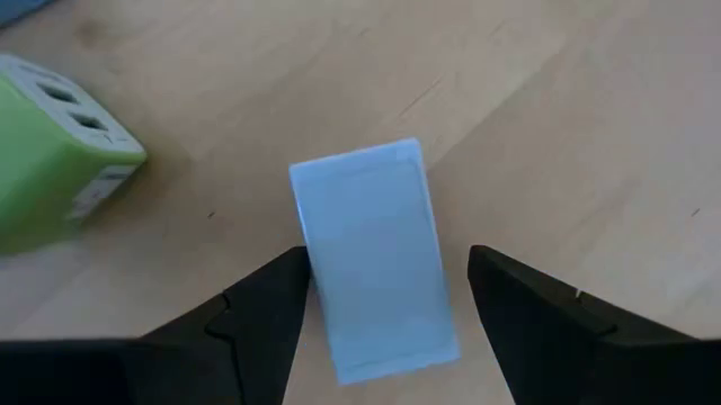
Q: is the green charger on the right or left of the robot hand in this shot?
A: left
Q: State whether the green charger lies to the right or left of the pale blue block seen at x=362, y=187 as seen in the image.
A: left
